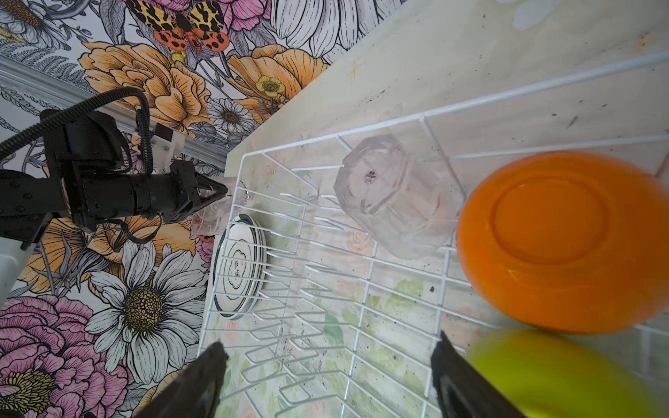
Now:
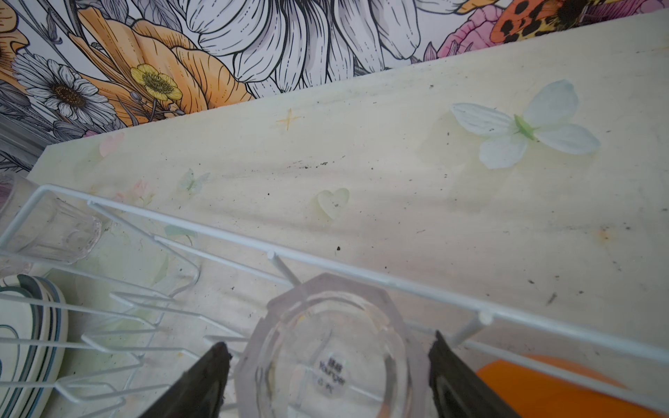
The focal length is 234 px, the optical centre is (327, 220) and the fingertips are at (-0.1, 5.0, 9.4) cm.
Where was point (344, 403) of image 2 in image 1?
[378, 182]
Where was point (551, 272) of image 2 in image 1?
[575, 100]
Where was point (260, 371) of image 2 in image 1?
[344, 186]
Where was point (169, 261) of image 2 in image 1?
[301, 192]
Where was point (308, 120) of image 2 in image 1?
[368, 63]
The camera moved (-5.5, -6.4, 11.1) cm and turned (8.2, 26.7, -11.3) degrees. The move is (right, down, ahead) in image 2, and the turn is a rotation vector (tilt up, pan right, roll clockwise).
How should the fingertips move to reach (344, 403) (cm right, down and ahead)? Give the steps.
In image 1: (378, 182)
Lens distortion: small, but non-square pixels can throw off triangulation
Depth ≈ 8.9 cm
Right of the camera ≈ 0.6 cm
Down from the camera ≈ 6.5 cm
Offset = (right, down, depth) - fingertips = (0.6, 6.5, 8.9) - (-0.1, 5.0, 9.4) = (0.7, 1.5, -0.5) cm
Between the fingers? maybe
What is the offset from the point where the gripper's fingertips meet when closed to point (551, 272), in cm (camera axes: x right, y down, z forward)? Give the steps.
In image 1: (575, 100)
Lens distortion: small
Without the rotation = (575, 100) rotated by (-8.2, -26.7, 11.3) degrees = (417, 192)
Parallax in x = 417 - 551 = -134 px
Pixels from centre = 417 - 327 = 90 px
Depth = (focal length · move right - pixels from centre · move ahead) / parallax = (234 · (-5.5) - 90 · 11.1) / (-134) = (-1287 - 999) / (-134) = -2286 / (-134) = 17.1 cm
Right of the camera ≈ 16.3 cm
Down from the camera ≈ 3.5 cm
Offset = (right, down, depth) - fingertips = (16.3, 3.5, 17.1) - (-0.1, 5.0, 9.4) = (16.4, -1.5, 7.7) cm
Between the fingers? no
